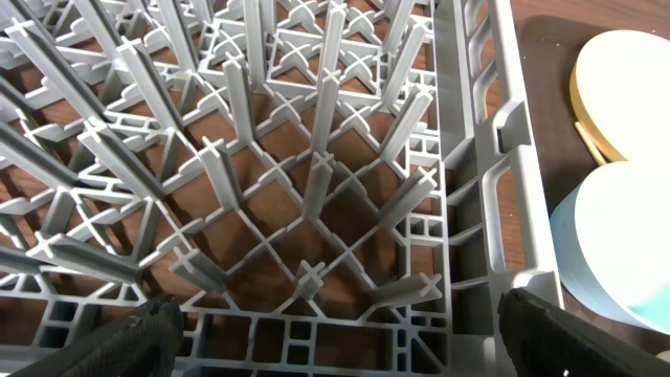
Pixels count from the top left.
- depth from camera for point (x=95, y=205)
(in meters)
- 0.229 meters
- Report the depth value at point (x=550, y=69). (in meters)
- 0.345 meters
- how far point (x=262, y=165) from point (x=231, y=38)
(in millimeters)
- 116 millimeters
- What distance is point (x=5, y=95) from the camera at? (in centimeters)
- 22.8 centimeters
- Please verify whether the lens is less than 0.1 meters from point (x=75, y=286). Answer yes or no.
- no
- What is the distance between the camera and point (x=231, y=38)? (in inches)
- 11.2 inches
